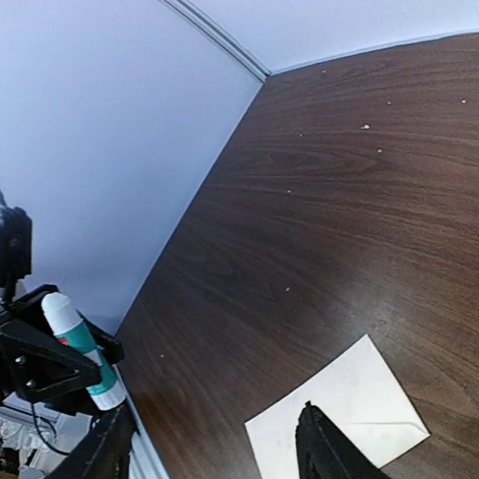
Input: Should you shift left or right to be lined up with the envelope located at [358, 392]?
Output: right
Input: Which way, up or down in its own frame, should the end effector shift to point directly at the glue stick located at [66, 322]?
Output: down
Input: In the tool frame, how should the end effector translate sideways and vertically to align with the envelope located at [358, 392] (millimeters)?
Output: 128 mm to the right; 137 mm down
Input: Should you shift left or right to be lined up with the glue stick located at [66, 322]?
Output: left
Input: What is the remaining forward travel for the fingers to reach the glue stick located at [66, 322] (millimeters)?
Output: 106 mm
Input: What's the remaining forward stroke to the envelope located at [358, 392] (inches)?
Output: 4.9 in
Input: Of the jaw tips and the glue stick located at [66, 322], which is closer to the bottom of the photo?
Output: the jaw tips
